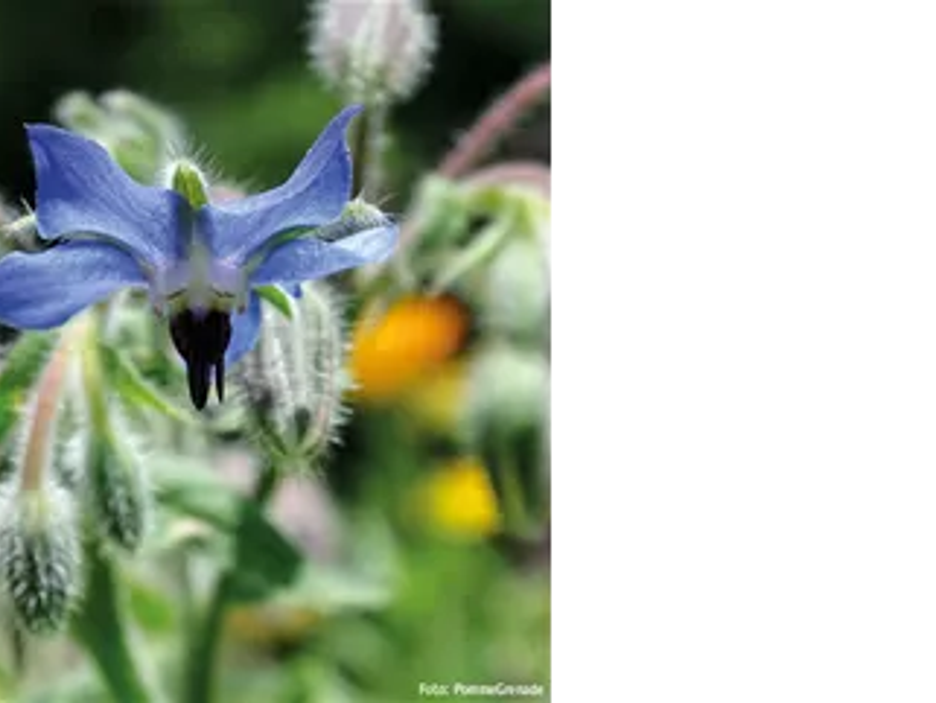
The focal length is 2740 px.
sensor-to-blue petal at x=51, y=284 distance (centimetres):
15.9
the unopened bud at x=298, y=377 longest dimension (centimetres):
1.1
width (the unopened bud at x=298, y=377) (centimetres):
0.7
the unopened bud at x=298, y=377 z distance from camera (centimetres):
17.6
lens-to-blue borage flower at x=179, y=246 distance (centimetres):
16.3
